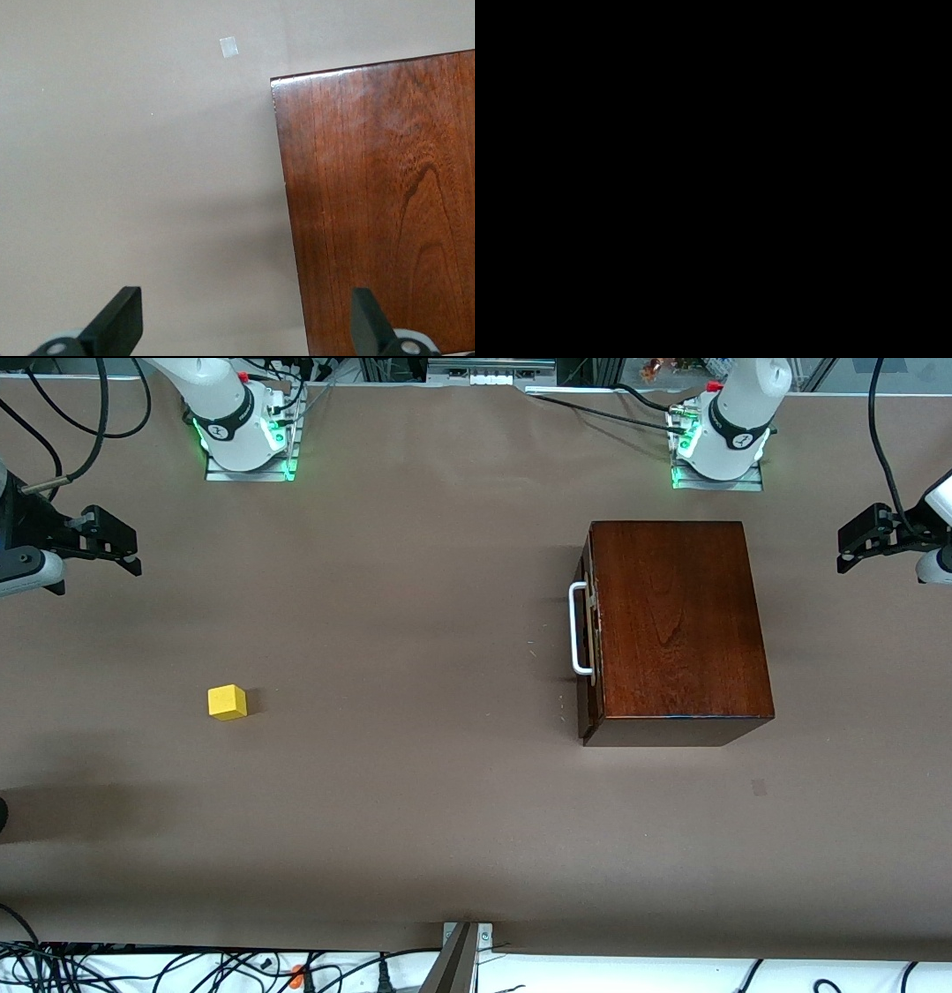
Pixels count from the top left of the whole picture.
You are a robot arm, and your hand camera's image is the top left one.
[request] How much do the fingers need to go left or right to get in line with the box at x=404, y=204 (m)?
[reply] 0.157 metres right
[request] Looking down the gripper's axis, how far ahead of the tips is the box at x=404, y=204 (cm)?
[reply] 22.4 centimetres
